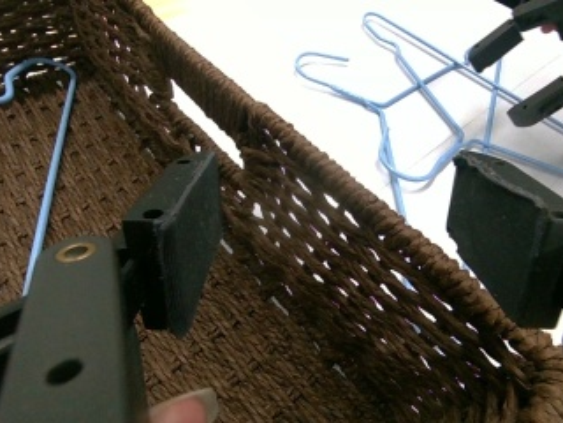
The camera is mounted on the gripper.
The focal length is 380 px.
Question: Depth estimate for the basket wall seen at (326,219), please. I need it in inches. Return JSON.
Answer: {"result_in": 6}

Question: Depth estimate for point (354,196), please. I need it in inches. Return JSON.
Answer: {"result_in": 5}

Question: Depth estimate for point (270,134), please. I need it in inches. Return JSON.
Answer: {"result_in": 6}

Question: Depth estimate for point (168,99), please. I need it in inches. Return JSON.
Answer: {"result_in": 9}

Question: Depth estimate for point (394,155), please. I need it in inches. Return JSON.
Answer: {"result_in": 13}

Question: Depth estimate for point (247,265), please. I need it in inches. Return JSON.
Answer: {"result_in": 10}

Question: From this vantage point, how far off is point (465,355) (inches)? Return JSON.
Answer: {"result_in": 5}

